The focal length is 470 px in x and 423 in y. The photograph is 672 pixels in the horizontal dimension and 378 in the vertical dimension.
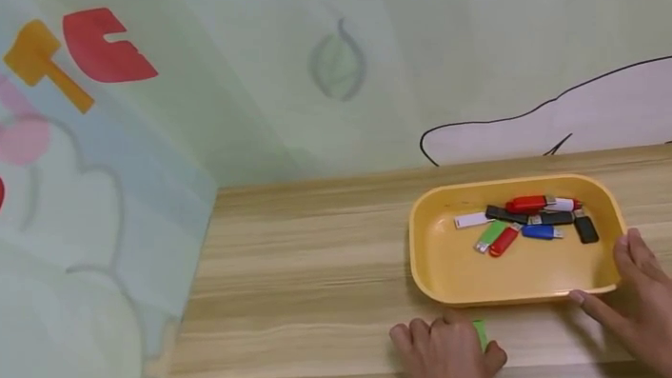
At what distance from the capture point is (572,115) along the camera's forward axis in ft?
1.85

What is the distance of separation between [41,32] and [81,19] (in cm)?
3.7

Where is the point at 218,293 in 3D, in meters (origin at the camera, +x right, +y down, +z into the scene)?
(-0.152, 0.153, 0.657)

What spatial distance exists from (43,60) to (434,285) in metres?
0.48

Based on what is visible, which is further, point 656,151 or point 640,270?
point 656,151

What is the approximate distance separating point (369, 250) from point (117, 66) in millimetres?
377

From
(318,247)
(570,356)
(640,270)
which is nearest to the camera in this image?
(640,270)

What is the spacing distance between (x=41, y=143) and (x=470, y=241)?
47.2 cm

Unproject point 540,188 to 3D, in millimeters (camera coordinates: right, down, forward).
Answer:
(263, 0, 571)

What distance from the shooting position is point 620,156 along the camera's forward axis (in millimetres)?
607

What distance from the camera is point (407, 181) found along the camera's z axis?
0.67 meters

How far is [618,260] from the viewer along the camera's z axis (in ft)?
1.50

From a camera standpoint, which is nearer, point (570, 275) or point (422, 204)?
point (570, 275)

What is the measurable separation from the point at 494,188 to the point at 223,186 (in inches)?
15.88

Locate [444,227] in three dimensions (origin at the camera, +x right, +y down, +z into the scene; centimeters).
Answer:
(14.4, 5.6, 60.7)

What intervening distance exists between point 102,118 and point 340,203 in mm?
315

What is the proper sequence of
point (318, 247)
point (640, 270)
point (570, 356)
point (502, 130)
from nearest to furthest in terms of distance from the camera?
1. point (640, 270)
2. point (570, 356)
3. point (502, 130)
4. point (318, 247)

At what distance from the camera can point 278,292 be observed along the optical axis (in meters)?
0.64

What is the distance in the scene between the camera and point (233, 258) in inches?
26.67

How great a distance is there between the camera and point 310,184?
2.342ft

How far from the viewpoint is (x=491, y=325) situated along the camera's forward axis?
1.728 ft

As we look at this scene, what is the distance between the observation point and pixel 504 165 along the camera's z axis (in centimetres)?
64.4

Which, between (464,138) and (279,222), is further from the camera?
(279,222)
